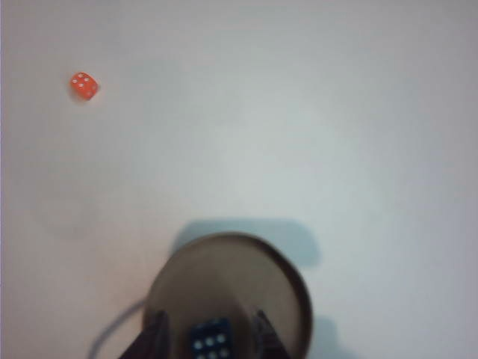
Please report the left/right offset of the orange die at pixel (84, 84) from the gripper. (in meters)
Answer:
left by 0.092 m
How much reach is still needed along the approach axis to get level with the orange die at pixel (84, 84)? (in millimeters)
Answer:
145 mm
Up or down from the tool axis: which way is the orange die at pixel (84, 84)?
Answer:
up
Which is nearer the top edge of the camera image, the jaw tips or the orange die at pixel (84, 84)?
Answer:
the orange die at pixel (84, 84)
